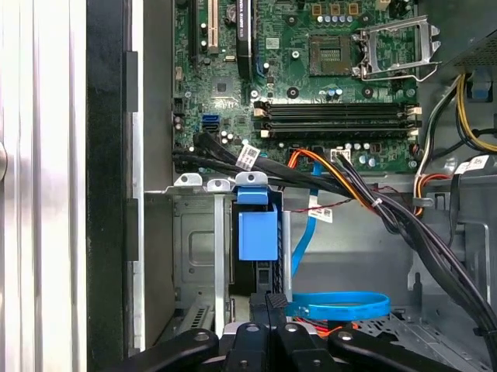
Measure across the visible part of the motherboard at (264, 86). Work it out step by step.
Real size ≈ 24.4 cm
Edges: (174, 86), (416, 86)
Apparent size = 416 - 174 = 242 px
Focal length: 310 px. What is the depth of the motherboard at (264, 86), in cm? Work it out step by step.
Distance from the camera = focal length × real size / apparent size = 310 × 24.4 / 242 = 31.3 cm
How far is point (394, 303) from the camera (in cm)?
32.2
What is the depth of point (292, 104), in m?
0.303
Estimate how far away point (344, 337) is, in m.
0.107
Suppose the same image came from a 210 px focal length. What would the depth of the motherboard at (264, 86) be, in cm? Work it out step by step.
Distance from the camera = focal length × real size / apparent size = 210 × 24.4 / 242 = 21.2 cm
